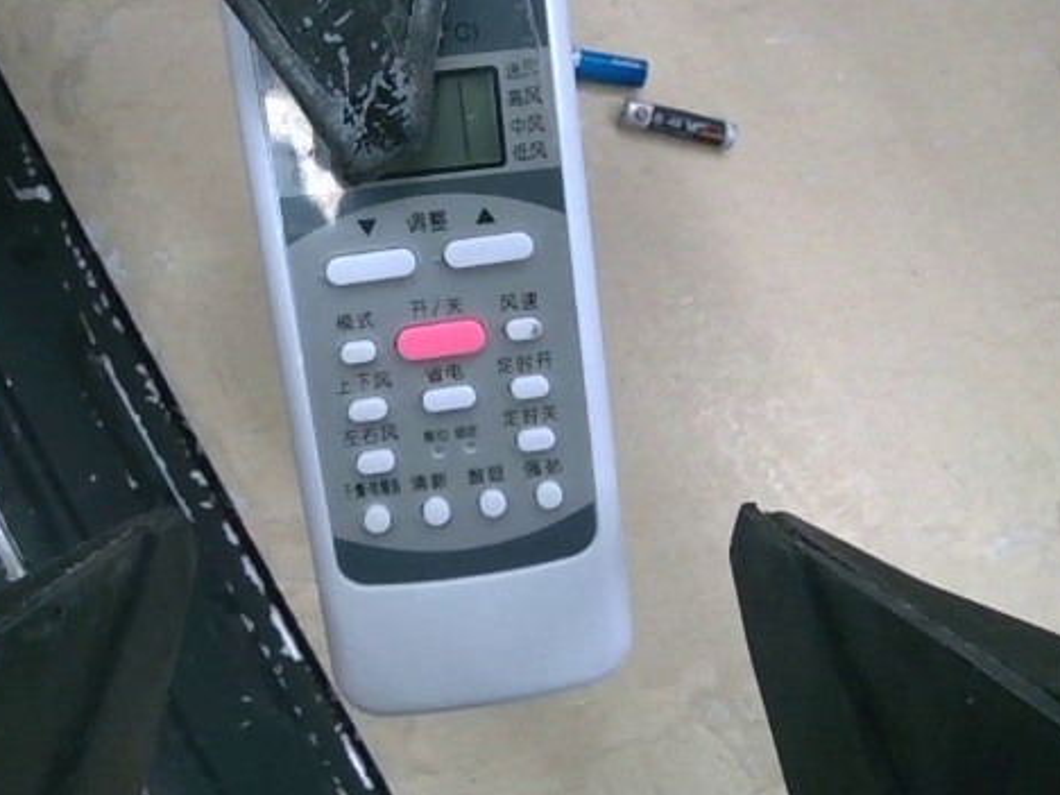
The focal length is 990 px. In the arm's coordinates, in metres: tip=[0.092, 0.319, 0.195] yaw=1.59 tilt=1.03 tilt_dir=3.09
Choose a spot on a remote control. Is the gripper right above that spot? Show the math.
Remote control: at (458, 395)
Spot straight below the gripper: (452, 514)
Gap right in the image ≈ 0.000 m
Gap up in the image ≈ 0.019 m
Image right, in the arm's axes = (cos(yaw), sin(yaw)) = (cos(1.59), sin(1.59)) = (-0.019, 1.000)
Image up, in the arm's axes = (-sin(yaw), cos(yaw)) = (-1.000, -0.019)
Move = gap right * image right + gap up * image up = 0.000 * (-0.019, 1.000) + 0.019 * (-1.000, -0.019) = (-0.019, 0.000) m
Goal = tip + move = (0.092, 0.319) + (-0.019, 0.000) = (0.073, 0.319) m
Length of the move = sqrt((-0.019)^2 + 0.000^2) = 0.019 m
Lined up (within 0.02 m)? 0.019 < 0.02, so yes
